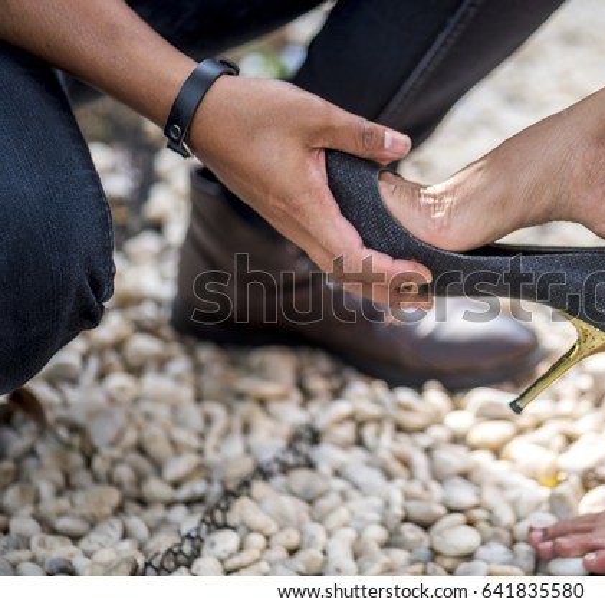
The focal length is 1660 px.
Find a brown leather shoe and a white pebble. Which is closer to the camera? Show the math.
Brown leather shoe: pixel (324, 313), depth ~ 124.1 cm
White pebble: pixel (456, 541), depth ~ 107.4 cm
Depths: 107.4 < 124.1
Closer to the camera: white pebble
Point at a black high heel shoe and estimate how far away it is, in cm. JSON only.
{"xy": [528, 275], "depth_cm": 104.8}
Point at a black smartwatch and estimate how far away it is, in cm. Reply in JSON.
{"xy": [193, 99], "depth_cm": 100.9}
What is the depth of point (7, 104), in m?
1.002
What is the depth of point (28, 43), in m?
1.030
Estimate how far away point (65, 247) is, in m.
0.990
